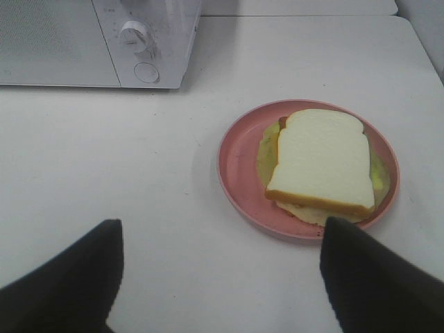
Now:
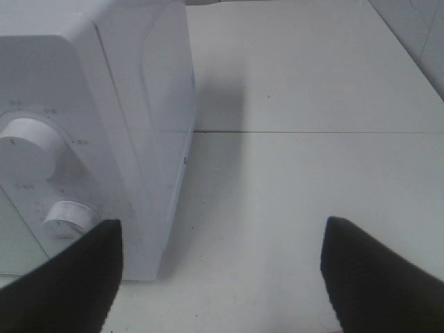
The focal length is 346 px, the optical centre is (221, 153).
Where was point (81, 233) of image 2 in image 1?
[141, 39]
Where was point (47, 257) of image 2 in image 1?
[115, 69]
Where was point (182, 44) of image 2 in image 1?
out of view
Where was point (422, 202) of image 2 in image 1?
[356, 56]
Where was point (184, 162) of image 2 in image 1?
[195, 31]
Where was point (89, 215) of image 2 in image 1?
[145, 30]
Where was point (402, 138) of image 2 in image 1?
[354, 20]
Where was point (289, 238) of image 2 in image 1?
[264, 74]
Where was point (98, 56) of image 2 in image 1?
out of view
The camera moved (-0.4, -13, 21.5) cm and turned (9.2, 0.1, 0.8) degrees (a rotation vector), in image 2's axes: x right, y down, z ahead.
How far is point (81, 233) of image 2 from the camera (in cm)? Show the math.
In image 1: (141, 39)
Lens distortion: small
With the camera's turn undone = (141, 39) rotated by (-9.2, -0.1, -0.8) degrees = (142, 99)
Parallax in y = 99 - 233 = -134 px
Pixels from centre = 99 - 153 = -54 px
Depth = (focal length * move down - pixels from centre * move ahead) / parallax = (346 * (-13) - (-54) * 21.5) / (-134) = (-4498 - (-1161)) / (-134) = -3337 / (-134) = 24.9 cm
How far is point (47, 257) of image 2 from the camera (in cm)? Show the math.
In image 1: (115, 69)
Lens distortion: small
With the camera's turn undone = (115, 69) rotated by (-9.2, -0.1, -0.8) degrees = (116, 128)
Parallax in y = 128 - 257 = -129 px
Pixels from centre = 128 - 153 = -25 px
Depth = (focal length * move down - pixels from centre * move ahead) / parallax = (346 * (-13) - (-25) * 21.5) / (-129) = (-4498 - (-537.5)) / (-129) = -3960.5 / (-129) = 30.7 cm
